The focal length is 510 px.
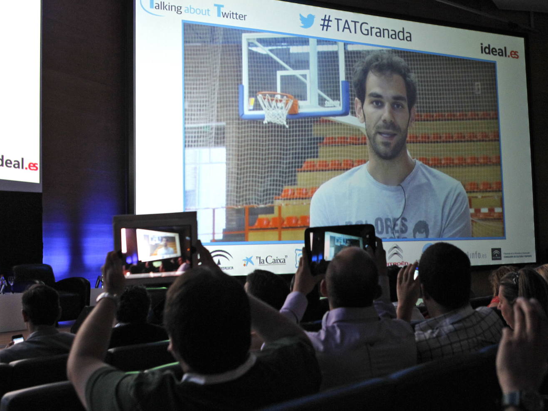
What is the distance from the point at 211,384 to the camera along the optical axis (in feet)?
3.02

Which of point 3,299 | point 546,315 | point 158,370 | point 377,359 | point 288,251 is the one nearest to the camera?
point 158,370

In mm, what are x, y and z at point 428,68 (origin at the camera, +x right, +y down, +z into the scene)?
(1839, -1622, 6060)

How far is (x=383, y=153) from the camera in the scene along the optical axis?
5761 mm

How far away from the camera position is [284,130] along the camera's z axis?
17.6 feet

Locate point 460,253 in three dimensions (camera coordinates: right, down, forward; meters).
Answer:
(0.62, 0.16, 1.69)

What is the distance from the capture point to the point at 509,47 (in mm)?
6536

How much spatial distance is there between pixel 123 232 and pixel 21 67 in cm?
345

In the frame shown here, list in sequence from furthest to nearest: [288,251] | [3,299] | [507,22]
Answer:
[507,22] → [288,251] → [3,299]

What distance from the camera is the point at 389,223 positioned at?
5.66 m

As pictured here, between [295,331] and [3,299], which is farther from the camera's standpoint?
[3,299]

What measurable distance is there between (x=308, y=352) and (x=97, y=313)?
0.44 metres

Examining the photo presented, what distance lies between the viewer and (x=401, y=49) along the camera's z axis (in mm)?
5914

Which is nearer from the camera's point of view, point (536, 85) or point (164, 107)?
point (164, 107)

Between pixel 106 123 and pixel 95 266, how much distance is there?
4.92ft

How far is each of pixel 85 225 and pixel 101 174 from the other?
0.55 metres

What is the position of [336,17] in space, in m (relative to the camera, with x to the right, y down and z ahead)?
(0.69, -2.07, 5.62)

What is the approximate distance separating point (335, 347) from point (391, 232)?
174 inches

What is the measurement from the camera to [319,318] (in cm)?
257

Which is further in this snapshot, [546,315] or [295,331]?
[546,315]

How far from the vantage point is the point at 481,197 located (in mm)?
6163

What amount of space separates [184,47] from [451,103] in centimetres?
326

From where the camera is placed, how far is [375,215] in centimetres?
563
